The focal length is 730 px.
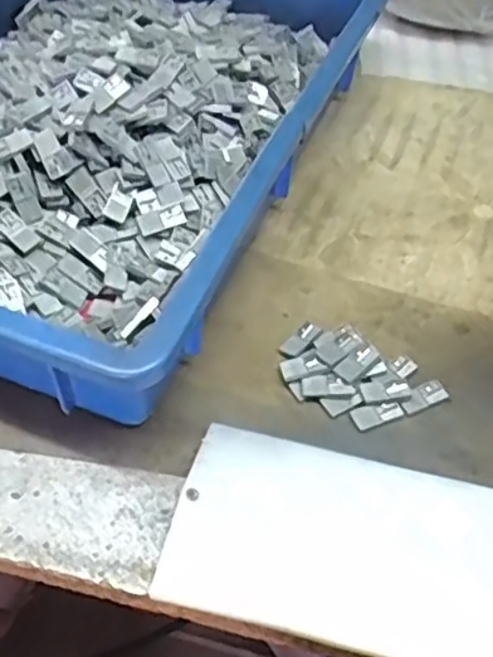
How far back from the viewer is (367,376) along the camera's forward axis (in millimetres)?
416

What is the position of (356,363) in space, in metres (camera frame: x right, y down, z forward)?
(0.063, 0.020, 0.414)

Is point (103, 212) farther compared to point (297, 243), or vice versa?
point (297, 243)

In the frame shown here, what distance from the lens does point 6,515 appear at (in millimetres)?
362

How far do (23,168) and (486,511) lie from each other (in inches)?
12.77

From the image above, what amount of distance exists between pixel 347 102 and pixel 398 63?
0.286 ft

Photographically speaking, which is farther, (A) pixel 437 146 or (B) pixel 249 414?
(A) pixel 437 146

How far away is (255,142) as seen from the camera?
483 millimetres

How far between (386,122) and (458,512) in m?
0.344

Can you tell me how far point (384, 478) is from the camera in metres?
0.373

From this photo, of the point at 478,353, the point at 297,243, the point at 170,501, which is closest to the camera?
the point at 170,501

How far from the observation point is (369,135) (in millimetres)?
574

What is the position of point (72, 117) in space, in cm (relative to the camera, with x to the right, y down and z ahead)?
(-10.6, -12.8, 44.2)

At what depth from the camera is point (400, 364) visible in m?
0.429

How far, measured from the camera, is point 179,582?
1.130 ft

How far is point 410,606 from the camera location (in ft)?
1.115

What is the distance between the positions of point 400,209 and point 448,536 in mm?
249

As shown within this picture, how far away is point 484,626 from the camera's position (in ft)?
1.089

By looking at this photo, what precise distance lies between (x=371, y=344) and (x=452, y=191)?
164 mm

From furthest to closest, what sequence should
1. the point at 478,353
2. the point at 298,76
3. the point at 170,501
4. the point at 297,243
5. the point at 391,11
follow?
the point at 391,11 → the point at 298,76 → the point at 297,243 → the point at 478,353 → the point at 170,501

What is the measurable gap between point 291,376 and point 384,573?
0.119m

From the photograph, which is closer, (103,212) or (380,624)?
(380,624)

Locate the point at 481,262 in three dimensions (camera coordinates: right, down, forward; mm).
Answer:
(159, -45, 486)
